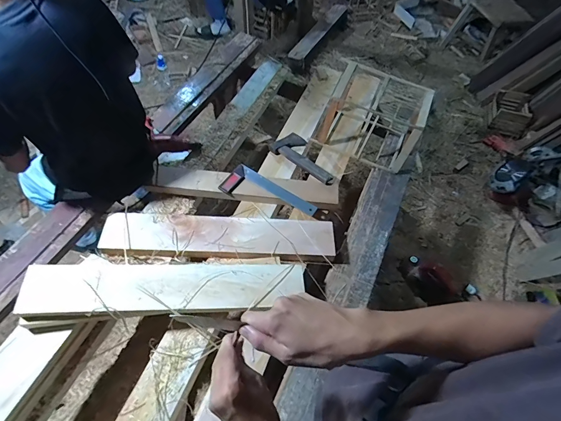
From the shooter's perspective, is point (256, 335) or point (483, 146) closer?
point (256, 335)

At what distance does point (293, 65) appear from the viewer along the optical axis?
2361 millimetres

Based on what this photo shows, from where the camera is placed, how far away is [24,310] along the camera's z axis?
0.76 meters

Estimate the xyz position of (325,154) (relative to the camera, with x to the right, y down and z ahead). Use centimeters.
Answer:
(16.7, -20.8, 122.7)

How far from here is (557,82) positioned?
1.89m

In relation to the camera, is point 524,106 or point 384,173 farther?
point 524,106

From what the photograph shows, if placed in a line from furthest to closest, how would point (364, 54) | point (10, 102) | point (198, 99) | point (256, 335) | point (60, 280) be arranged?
point (364, 54) → point (198, 99) → point (60, 280) → point (10, 102) → point (256, 335)

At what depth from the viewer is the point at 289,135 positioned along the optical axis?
4.156 ft

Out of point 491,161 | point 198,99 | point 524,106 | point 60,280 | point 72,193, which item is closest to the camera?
point 60,280

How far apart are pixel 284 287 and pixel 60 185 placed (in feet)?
2.50

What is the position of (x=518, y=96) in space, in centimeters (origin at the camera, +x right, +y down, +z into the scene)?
(144.2, -69.0, 201.3)

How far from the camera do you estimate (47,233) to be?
3.360 ft

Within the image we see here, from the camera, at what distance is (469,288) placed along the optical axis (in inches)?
58.53

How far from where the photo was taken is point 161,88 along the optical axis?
2.32 meters

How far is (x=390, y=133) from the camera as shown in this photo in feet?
4.25

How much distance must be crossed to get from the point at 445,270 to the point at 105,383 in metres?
1.44

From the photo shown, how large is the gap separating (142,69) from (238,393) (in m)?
2.46

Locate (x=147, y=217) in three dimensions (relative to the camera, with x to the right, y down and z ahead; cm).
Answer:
(-40.1, 2.2, 100.4)

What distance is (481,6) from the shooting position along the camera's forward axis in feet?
7.14

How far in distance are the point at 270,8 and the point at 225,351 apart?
262.9 centimetres

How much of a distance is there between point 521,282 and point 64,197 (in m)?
1.83

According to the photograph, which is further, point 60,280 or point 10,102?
point 60,280

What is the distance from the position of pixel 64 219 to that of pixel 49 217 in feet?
0.15
